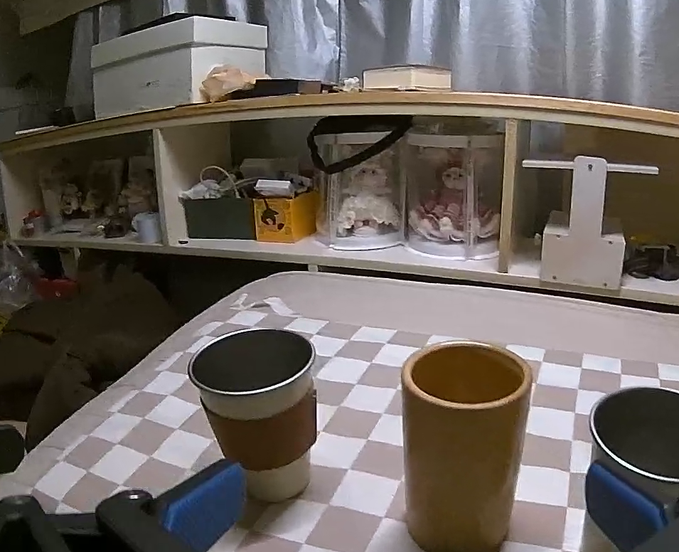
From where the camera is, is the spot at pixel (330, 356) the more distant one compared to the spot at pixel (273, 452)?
yes

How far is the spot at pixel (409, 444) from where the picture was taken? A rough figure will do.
0.28 metres

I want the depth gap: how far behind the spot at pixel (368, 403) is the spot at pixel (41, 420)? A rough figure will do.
0.26 metres

